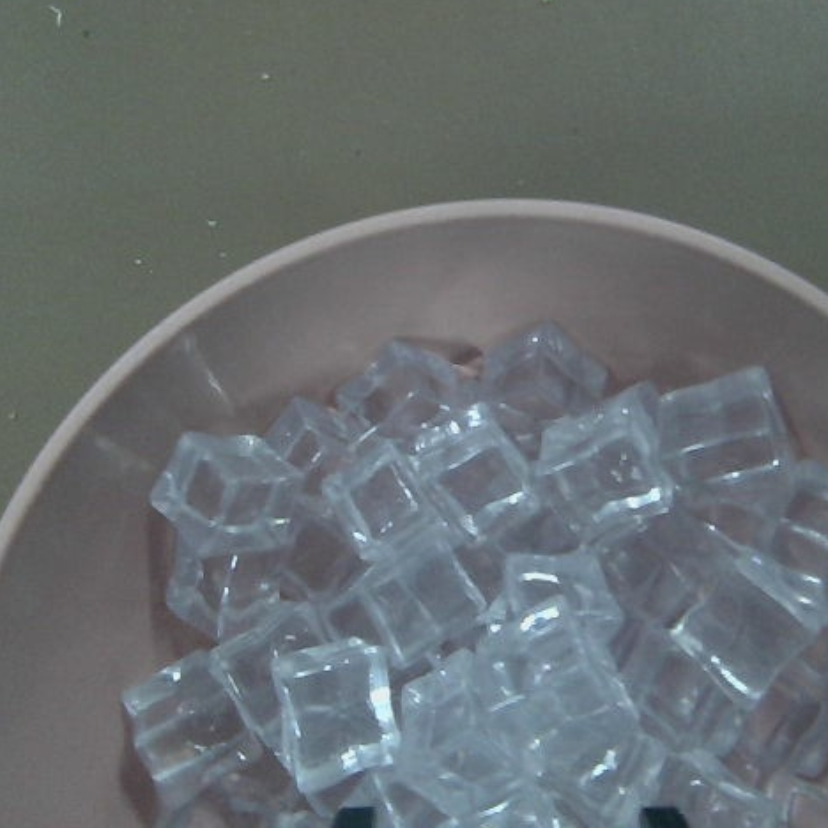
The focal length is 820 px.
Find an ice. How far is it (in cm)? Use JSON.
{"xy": [337, 713], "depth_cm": 17.1}
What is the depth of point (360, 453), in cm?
19.3
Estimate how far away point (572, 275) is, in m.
0.172
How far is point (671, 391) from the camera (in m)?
0.188
